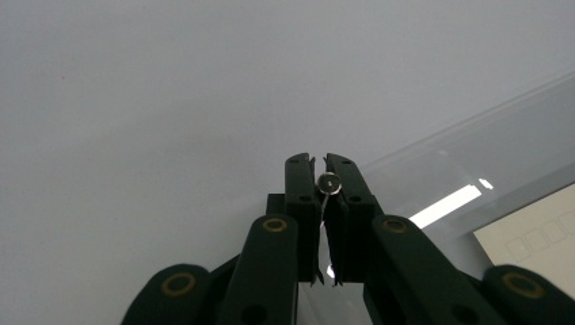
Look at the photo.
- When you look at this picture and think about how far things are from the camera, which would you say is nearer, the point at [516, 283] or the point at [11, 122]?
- The point at [516, 283]
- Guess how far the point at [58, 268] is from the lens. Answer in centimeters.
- Roughly 12.4 cm
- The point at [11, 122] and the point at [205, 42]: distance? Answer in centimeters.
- Roughly 9.8 cm
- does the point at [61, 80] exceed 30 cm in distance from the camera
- No
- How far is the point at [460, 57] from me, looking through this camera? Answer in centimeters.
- Roughly 17.0 cm
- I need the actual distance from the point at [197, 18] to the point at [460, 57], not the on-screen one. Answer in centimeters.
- Roughly 15.0 cm
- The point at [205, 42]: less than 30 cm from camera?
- Yes
